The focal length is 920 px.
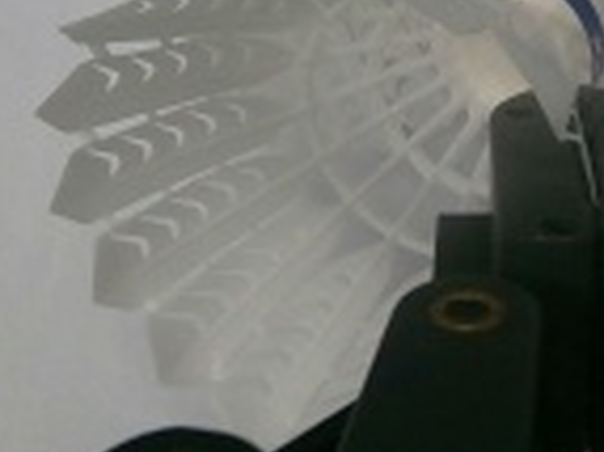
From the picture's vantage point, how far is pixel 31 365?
0.188 metres

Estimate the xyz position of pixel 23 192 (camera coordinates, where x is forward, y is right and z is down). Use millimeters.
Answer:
(199, -54, -7)

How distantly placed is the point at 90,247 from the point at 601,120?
0.378 feet

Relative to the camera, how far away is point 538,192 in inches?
3.39

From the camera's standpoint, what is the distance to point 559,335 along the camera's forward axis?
0.263 feet

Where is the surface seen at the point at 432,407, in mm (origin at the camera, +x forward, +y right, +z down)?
(63, 9, 12)

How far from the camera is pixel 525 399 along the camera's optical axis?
0.063 meters

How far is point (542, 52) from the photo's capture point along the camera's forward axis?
127 millimetres

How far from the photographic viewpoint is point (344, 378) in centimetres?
15.3

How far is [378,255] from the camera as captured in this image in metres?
0.152

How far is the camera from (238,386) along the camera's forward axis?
0.539ft

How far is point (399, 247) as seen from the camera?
151 millimetres

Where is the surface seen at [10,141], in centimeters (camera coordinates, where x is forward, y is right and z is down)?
(20.4, -5.8, -1.8)
